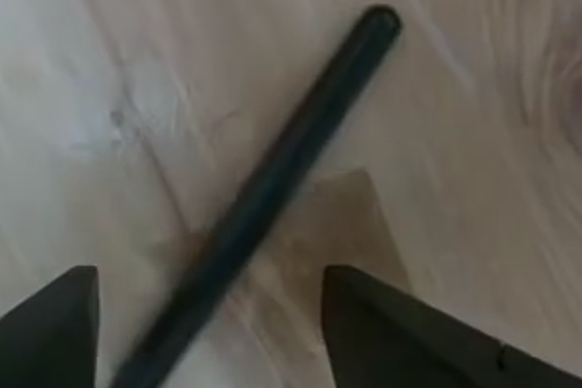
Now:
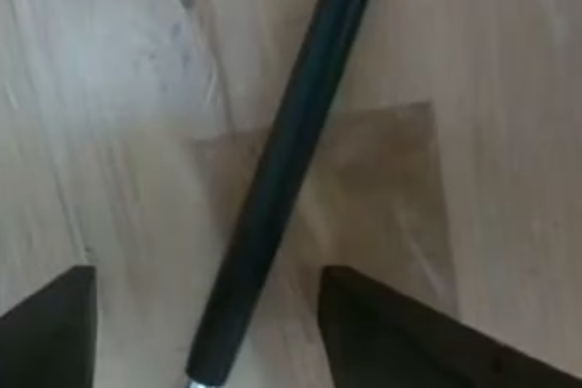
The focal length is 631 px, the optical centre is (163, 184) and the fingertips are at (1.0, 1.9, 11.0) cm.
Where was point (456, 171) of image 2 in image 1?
[405, 227]
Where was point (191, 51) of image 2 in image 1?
[131, 163]
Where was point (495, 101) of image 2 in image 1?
[425, 157]
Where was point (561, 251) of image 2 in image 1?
[523, 283]
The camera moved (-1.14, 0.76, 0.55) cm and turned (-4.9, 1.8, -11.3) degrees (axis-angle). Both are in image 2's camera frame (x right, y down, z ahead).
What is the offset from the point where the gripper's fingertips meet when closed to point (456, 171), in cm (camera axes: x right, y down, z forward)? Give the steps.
In image 1: (405, 227)
Lens distortion: small
With the camera's turn undone = (405, 227) rotated by (4.9, -1.8, 11.3) degrees = (374, 217)
Parallax in x = 374 - 456 = -82 px
Pixels from centre = 374 - 163 = 211 px
Depth = (focal length × move right - pixels from centre × move ahead) / parallax = (631 × (-1.14) - 211 × 0.55) / (-82) = (-719.34 - 116.05) / (-82) = -835.39 / (-82) = 10.2 cm
Right of the camera = (x - centre x) × depth / focal length = (456 - 163) × 10.2 / 631 = 4.7 cm
Down from the camera = (y - centre y) × depth / focal length = (171 - 184) × 10.2 / 631 = -0.2 cm
Offset = (right, down, depth) - fingertips = (4.7, -0.2, 10.2) - (1.0, 1.9, 11.0) = (3.7, -2.1, -0.8) cm
Is that point where the fingertips would close? no
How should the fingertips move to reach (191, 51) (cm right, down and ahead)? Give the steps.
In image 1: (131, 163)
Lens distortion: small
With the camera's turn undone = (131, 163) rotated by (4.9, -1.8, 11.3) degrees = (121, 101)
Parallax in x = 121 - 191 = -70 px
Pixels from centre = 121 - 163 = -42 px
Depth = (focal length × move right - pixels from centre × move ahead) / parallax = (631 × (-1.14) - (-42) × 0.55) / (-70) = (-719.34 - (-23.1)) / (-70) = -696.24 / (-70) = 9.9 cm
Right of the camera = (x - centre x) × depth / focal length = (191 - 163) × 9.9 / 631 = 0.4 cm
Down from the camera = (y - centre y) × depth / focal length = (51 - 184) × 9.9 / 631 = -2.1 cm
Offset = (right, down, depth) - fingertips = (0.4, -2.1, 9.9) - (1.0, 1.9, 11.0) = (-0.6, -4.0, -1.1) cm
Is that point where the fingertips would close? no
